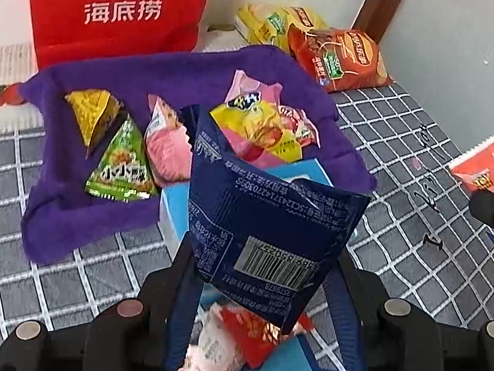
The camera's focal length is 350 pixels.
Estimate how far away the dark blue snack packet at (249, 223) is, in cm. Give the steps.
Real size ≈ 4.6 cm
Edge pixels: (189, 191), (331, 267)
Size in the image = sqrt((331 - 189)^2 + (267 - 191)^2) = 161 px
Depth = focal length * real size / size in the image = 350 * 4.6 / 161 = 10.0 cm
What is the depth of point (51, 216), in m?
0.24
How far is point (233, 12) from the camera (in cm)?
59.5
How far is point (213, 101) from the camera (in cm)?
43.6
